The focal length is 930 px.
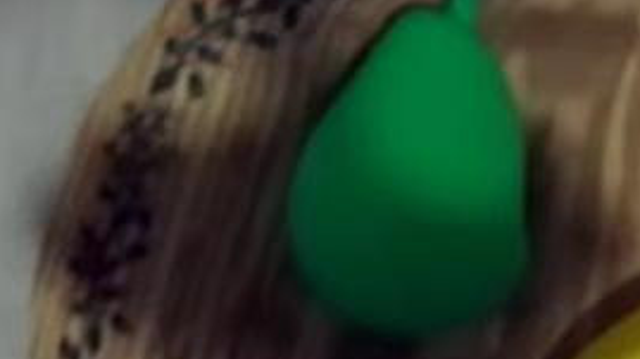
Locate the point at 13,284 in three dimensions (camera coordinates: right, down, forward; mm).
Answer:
(-98, 33, 282)

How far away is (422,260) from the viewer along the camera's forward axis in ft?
0.707

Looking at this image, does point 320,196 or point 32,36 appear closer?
point 320,196

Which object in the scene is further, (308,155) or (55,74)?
(55,74)

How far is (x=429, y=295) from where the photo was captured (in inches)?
8.61

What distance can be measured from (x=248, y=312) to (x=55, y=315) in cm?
5.9

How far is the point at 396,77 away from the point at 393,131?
0.015 metres

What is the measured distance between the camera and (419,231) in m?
0.214

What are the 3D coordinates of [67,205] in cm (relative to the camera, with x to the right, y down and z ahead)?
(-7.5, 0.7, 26.8)

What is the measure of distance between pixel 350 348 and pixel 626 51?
0.117 m

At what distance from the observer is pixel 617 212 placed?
256 millimetres

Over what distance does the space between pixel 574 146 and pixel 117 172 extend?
0.132m

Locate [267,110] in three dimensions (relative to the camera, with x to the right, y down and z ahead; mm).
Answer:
(-15, -20, 263)

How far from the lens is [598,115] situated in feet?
0.835

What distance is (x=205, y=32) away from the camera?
260 mm

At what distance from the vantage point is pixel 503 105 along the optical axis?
22.4cm

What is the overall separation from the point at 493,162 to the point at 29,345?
0.525 ft

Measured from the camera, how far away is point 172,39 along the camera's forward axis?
261 mm

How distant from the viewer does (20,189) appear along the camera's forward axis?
28.0 centimetres

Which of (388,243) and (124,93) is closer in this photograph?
(388,243)

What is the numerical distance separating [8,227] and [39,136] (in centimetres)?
3.0
